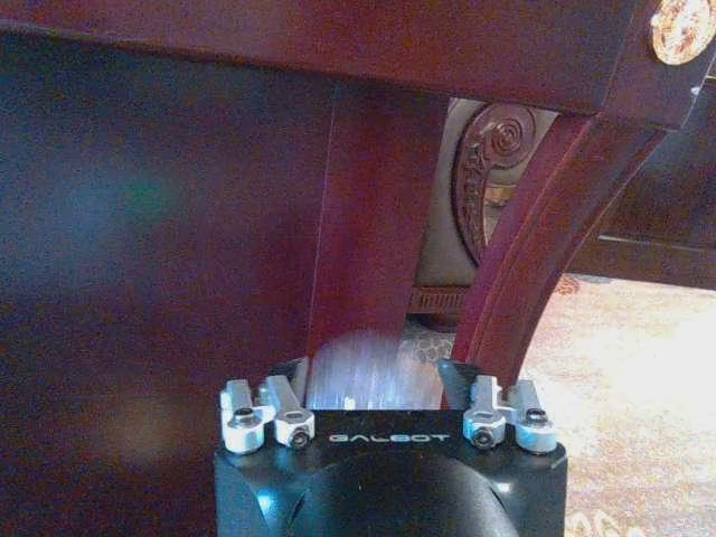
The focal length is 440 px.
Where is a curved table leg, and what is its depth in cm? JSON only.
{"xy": [587, 157], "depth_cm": 30.3}
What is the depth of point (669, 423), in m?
1.02
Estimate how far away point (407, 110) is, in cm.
66.2
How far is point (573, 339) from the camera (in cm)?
131.5
